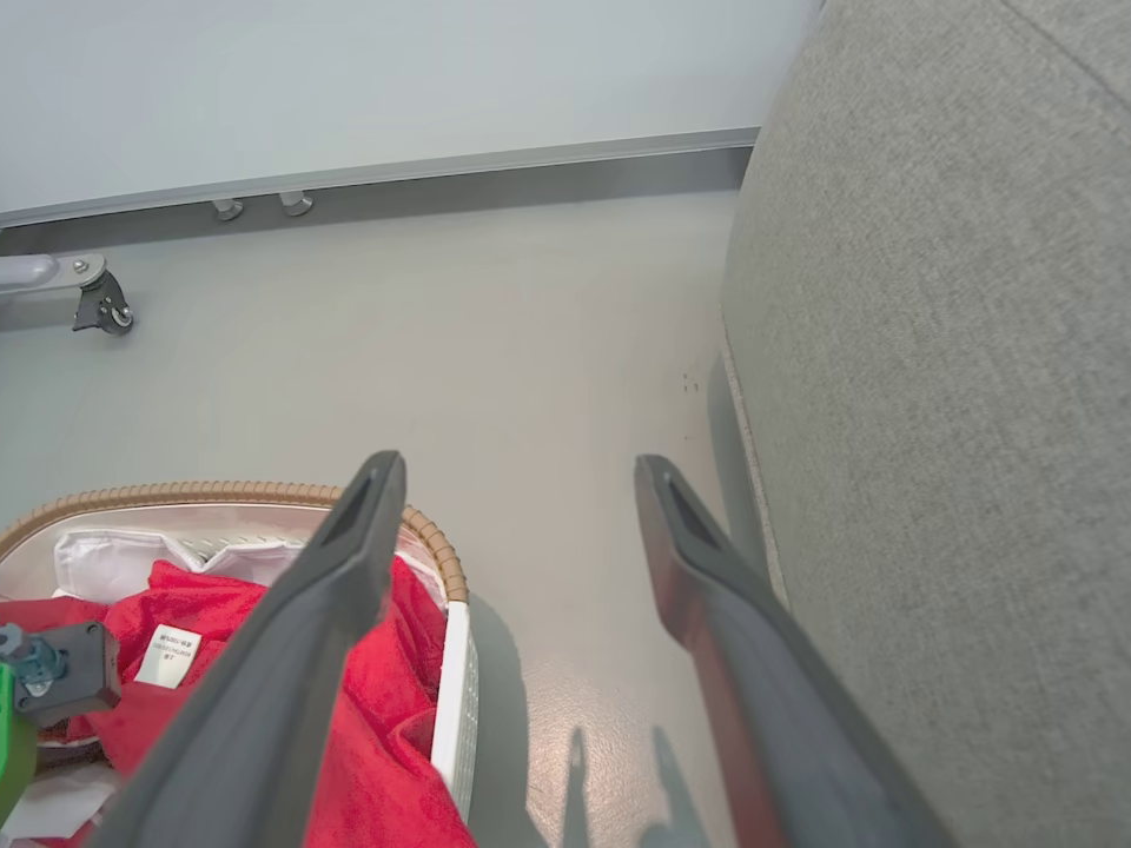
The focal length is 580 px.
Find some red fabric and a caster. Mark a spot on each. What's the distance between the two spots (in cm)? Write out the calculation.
Red fabric: pixel (385, 805), depth ≈ 21.3 cm
Caster: pixel (103, 310), depth ≈ 64.6 cm
Difference in the image plane ≈ 50.5 cm
Depth difference = 64.6 - 21.3 = 43.3 cm
Straight-line distance = √(difference in the image plane² + depth difference²) = √(50.5² + 43.3²) = 66.5 cm
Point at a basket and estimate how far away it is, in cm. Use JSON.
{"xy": [212, 516], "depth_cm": 35.2}
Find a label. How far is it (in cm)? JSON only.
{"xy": [176, 643], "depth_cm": 32.7}
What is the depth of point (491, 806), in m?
0.37
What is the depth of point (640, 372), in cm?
53.3
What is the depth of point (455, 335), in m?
0.59
